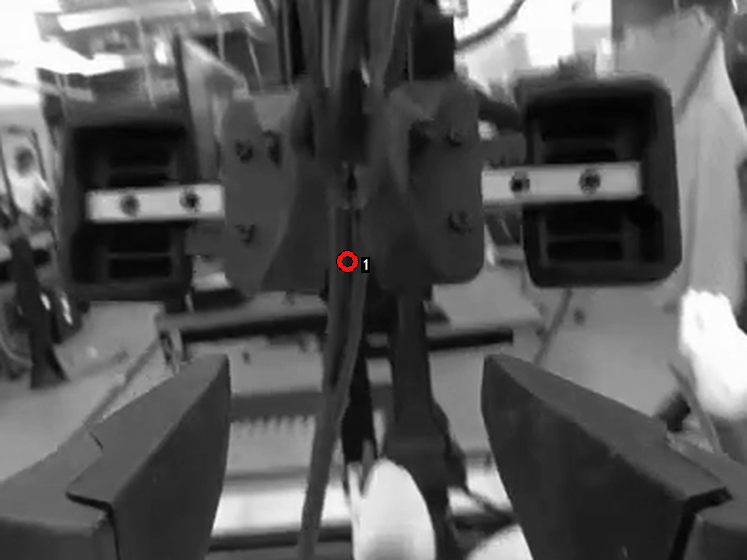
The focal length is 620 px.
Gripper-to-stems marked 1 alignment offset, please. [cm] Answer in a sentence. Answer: To face the stems marked 1 head-on, the hand should translate 0.1 cm to the left and 1.3 cm up.
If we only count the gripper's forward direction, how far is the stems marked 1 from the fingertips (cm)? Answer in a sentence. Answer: The approach-axis offset between the TCP and the stems marked 1 is 3.5 cm.
